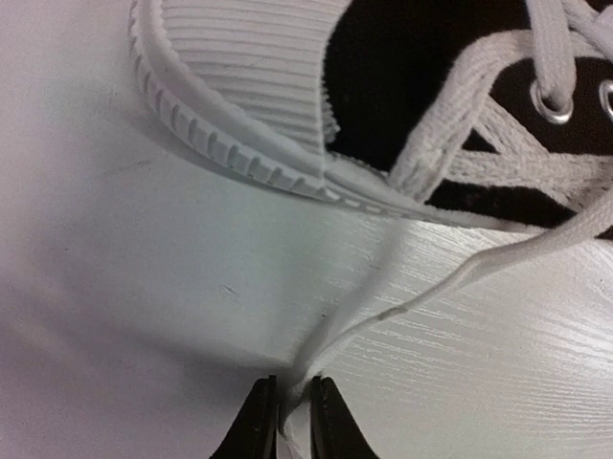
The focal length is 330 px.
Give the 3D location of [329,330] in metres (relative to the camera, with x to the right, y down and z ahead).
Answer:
(0.009, 0.032, 0.093)

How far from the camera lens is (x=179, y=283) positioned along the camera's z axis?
9.1cm

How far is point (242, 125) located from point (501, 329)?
4.18 inches

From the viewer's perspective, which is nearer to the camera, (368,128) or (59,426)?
(368,128)

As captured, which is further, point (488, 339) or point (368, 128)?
point (488, 339)

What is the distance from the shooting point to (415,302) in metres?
0.093

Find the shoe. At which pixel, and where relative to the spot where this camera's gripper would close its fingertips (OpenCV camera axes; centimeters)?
(412, 105), offset (1.8, -7.0, -4.6)

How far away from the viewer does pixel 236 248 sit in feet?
0.296

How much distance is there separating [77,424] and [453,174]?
0.155 metres

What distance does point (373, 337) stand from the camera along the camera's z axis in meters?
0.094

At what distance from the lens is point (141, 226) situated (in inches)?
3.50

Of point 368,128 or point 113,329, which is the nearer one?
point 368,128

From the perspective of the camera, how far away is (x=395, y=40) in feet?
0.154

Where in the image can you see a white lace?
(421,295)

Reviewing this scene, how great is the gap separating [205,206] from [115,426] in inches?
3.74

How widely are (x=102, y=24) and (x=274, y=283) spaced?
10.4cm

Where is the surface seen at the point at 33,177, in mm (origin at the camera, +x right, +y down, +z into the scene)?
(-92, -16, 86)

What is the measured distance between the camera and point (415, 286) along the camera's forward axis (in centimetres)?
9.3

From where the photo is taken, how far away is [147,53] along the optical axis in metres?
0.050
